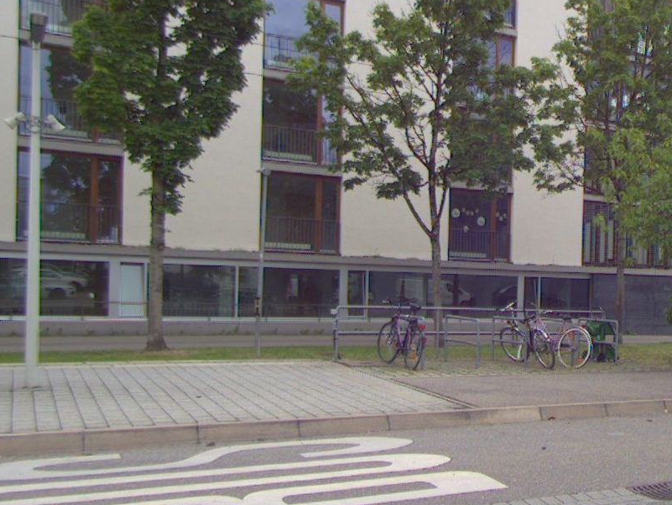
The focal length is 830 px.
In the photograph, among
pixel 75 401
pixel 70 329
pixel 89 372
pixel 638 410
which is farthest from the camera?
pixel 70 329

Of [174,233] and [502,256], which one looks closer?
[174,233]

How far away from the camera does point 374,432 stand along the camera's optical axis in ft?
27.5

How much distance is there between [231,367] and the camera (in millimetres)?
12075

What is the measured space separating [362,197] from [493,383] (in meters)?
16.7

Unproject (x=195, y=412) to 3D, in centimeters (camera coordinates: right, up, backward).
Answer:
(-136, -154, -852)

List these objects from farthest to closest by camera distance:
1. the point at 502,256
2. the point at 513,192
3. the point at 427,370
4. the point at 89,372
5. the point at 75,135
the point at 513,192 > the point at 502,256 > the point at 75,135 > the point at 427,370 > the point at 89,372

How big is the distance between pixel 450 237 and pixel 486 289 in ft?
83.9

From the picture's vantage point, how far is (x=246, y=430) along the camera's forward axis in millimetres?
8376

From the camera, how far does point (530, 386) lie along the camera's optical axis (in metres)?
10.6

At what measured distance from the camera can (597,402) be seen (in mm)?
9949

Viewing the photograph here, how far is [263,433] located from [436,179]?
16291mm

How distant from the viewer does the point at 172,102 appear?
18.7 metres

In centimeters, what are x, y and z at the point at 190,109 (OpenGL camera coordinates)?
(-292, 284, -1818)

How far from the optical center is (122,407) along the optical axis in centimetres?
892

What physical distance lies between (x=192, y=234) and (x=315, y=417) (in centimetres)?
1734

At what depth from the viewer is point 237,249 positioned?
24.5m

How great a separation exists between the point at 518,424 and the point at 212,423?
3.27m

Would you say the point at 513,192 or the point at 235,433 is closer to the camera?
the point at 235,433

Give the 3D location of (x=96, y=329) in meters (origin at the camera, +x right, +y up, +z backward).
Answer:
(-5.97, -1.93, -22.50)

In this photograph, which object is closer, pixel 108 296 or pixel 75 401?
pixel 75 401

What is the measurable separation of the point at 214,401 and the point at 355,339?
11657 millimetres

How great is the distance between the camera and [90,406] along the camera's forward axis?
29.4ft
